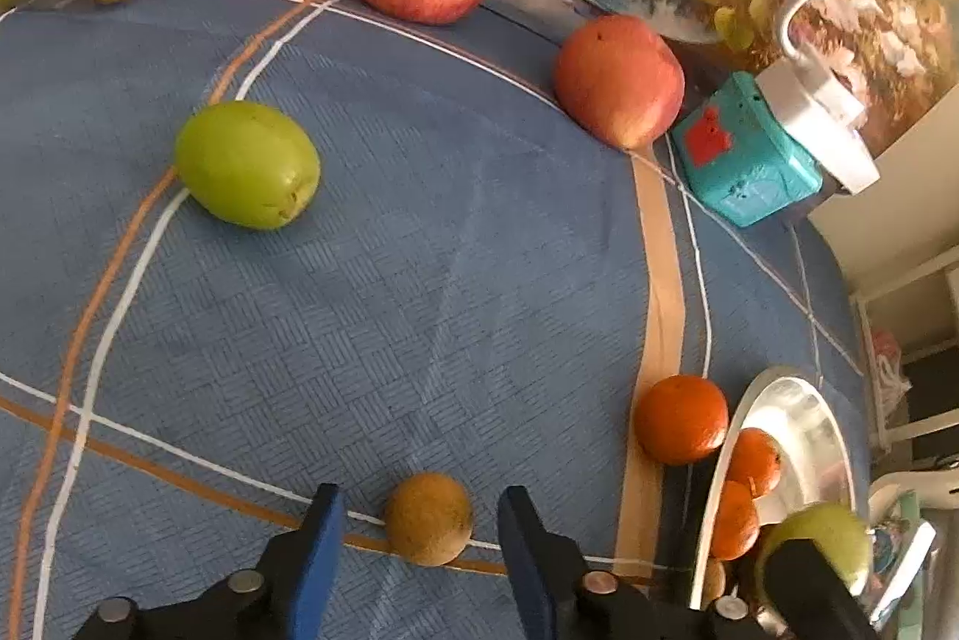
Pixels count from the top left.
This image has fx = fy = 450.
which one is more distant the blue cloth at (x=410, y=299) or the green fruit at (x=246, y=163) The blue cloth
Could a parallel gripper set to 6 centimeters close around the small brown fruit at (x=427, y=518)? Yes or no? Yes
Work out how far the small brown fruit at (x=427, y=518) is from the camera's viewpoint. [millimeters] 115 millimeters
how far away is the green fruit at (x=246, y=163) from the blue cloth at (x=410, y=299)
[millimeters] 68 millimeters
